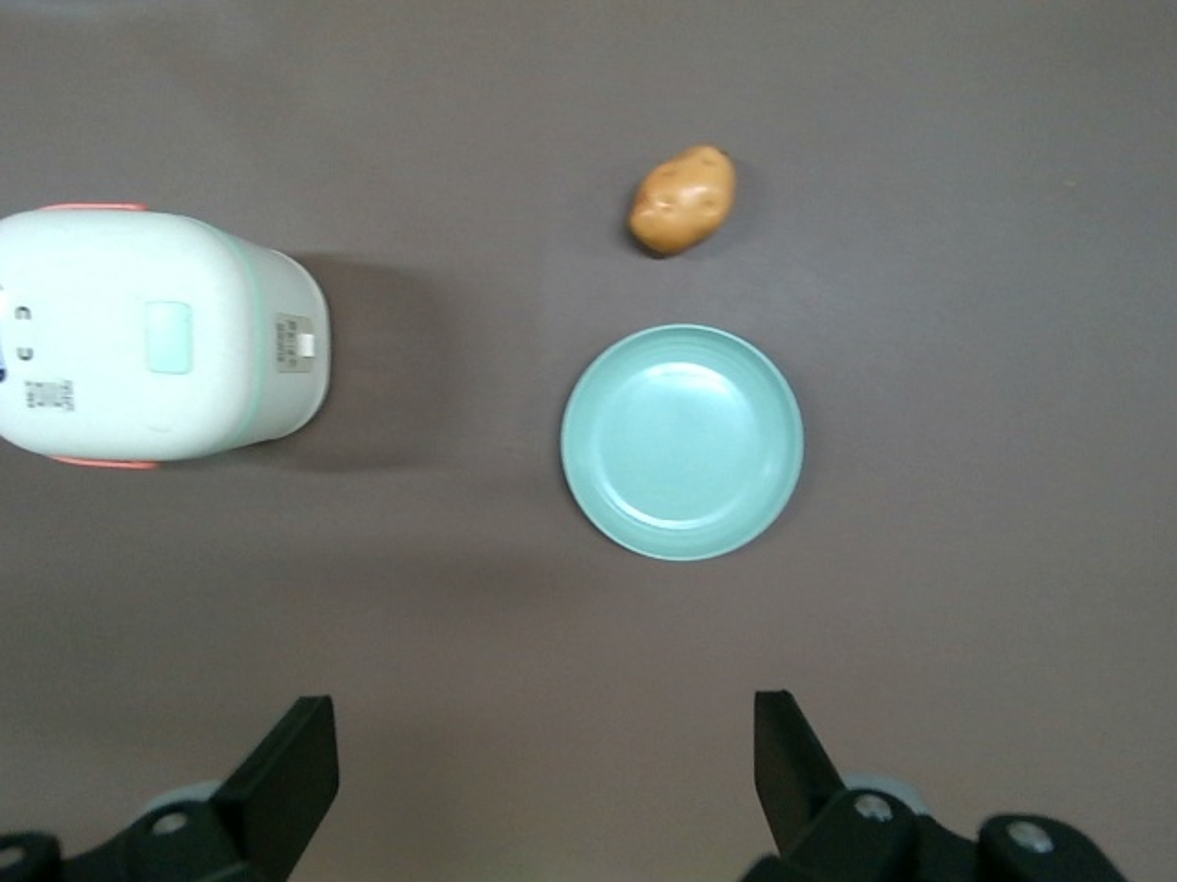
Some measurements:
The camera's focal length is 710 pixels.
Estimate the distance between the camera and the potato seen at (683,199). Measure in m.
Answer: 0.545
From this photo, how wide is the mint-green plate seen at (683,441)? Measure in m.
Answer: 0.203
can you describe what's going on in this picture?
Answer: a gripper with two black fingers is over a plain grey-brown surface. there's a potato just above a mint-green plate, and a white rounded appliance with pinkish-red side handles sits at the left edge. the gripper isn't holding anything.
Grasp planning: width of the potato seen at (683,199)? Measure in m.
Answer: 0.065
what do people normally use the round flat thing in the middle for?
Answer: it's for serving or holding food.
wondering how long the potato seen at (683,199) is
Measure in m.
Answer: 0.093
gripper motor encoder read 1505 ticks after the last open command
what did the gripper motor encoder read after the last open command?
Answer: 1505 ticks
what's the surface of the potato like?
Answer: smooth and shiny with small dimples
